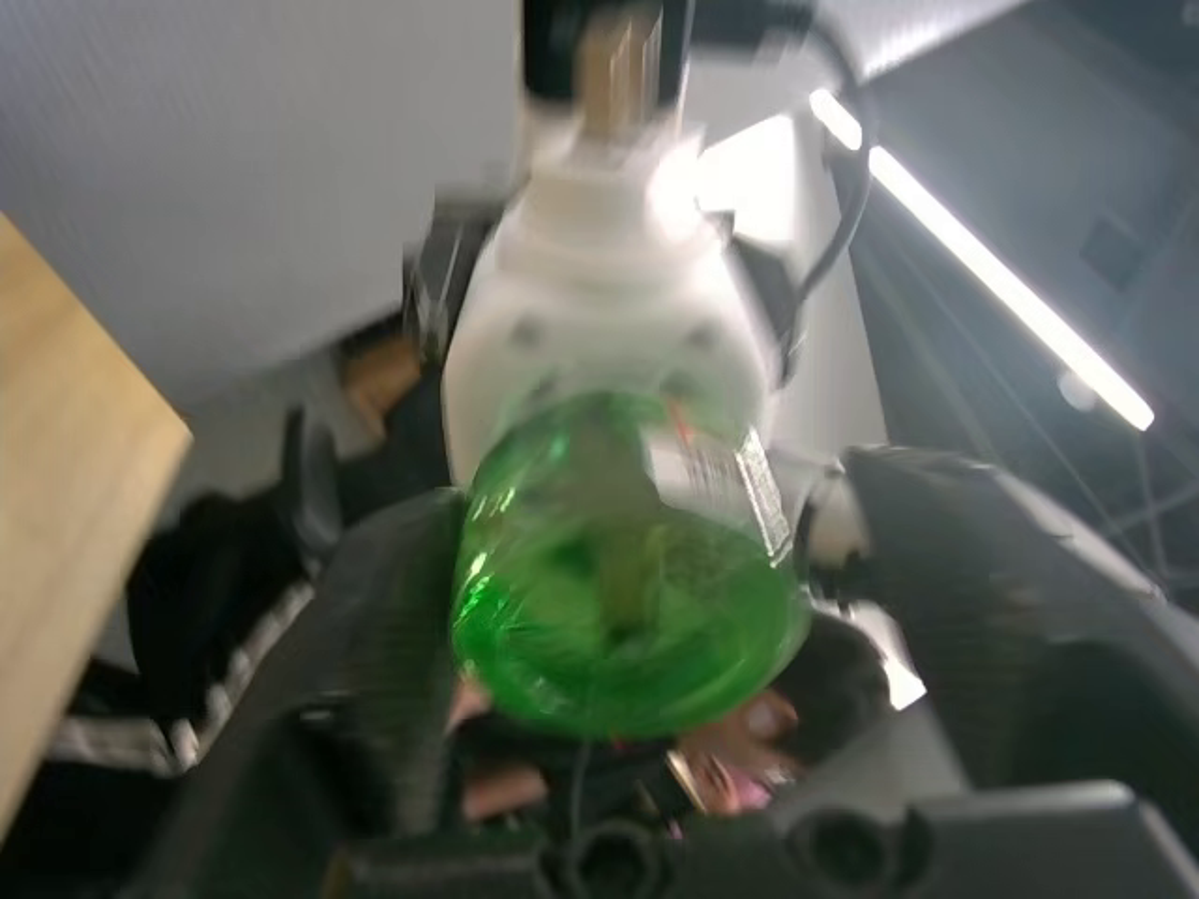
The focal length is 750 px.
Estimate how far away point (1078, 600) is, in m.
0.07
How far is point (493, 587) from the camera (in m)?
0.09
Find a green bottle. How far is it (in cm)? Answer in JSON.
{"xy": [630, 598], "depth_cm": 9.4}
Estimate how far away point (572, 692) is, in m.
0.10
